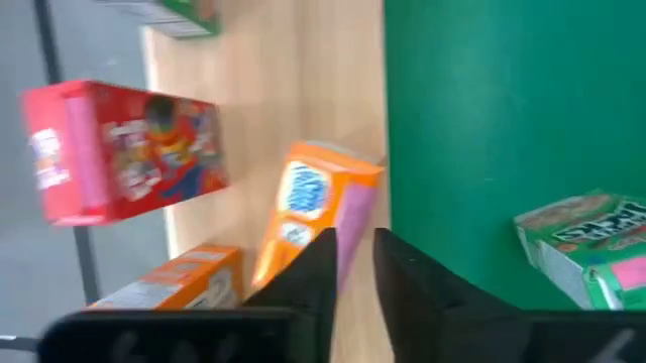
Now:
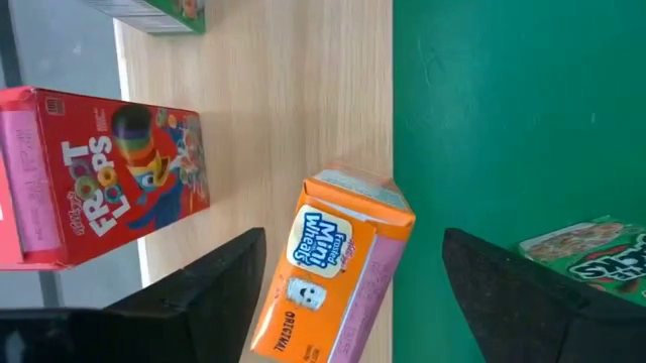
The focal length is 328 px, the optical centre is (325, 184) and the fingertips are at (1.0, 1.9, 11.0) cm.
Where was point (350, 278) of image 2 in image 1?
[329, 217]
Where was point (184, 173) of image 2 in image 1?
[204, 156]
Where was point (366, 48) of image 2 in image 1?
[359, 46]
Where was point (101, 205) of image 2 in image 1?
[139, 174]
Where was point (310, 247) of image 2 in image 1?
[297, 196]
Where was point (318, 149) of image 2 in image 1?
[320, 135]
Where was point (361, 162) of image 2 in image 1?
[357, 144]
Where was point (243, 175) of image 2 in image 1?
[255, 161]
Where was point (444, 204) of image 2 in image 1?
[444, 186]
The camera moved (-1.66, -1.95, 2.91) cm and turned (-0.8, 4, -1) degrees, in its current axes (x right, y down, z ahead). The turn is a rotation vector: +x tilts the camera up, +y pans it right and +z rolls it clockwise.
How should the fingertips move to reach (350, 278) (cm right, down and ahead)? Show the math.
Match in image 1: (329, 217)
Lens distortion: small
Corrected for the turn = (329, 217) rotated by (0.8, -4, 1) degrees = (306, 212)
Parallax in y = 212 - 278 = -66 px
Pixels from centre = 212 - 184 = 28 px
Depth = (focal length × move down - pixels from centre × move ahead) / parallax = (328 × (-1.95) - 28 × 2.91) / (-66) = (-639.6 - 81.48) / (-66) = -721.08 / (-66) = 10.9 cm
Right of the camera = (x - centre x) × depth / focal length = (350 - 325) × 10.9 / 328 = 0.8 cm
Down from the camera = (y - centre y) × depth / focal length = (278 - 184) × 10.9 / 328 = 3.1 cm
From the fingertips = (right, down, depth) - fingertips = (0.8, 3.1, 10.9) - (1.0, 1.9, 11.0) = (-0.2, 1.2, -0.1) cm
Would closing now pinch that exact spot? maybe
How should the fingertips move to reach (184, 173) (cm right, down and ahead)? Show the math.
Match in image 1: (204, 156)
Lens distortion: small
Corrected for the turn = (204, 156) rotated by (0.8, -4, 1) degrees = (178, 148)
Parallax in y = 148 - 173 = -25 px
Pixels from centre = 148 - 184 = -36 px
Depth = (focal length × move down - pixels from centre × move ahead) / parallax = (328 × (-1.95) - (-36) × 2.91) / (-25) = (-639.6 - (-104.76)) / (-25) = -534.84 / (-25) = 21.4 cm
Right of the camera = (x - centre x) × depth / focal length = (184 - 325) × 21.4 / 328 = -9.2 cm
Down from the camera = (y - centre y) × depth / focal length = (173 - 184) × 21.4 / 328 = -0.7 cm
From the fingertips = (right, down, depth) - fingertips = (-9.2, -0.7, 21.4) - (1.0, 1.9, 11.0) = (-10.2, -2.6, 10.4) cm
Would closing now pinch that exact spot? no
